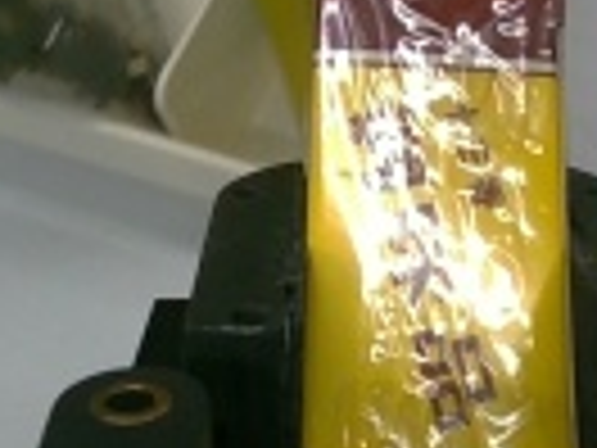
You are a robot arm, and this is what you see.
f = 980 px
**Please tell me the depth of the box @ 440,296 as seen from the camera. In centimetres, please.**
9.1

**What's the z-distance of the surface at 450,42 from the camera? In centimetres, please.**
9.9

**Camera-to-surface at 350,287 range? In centimetres, please.**
9.2

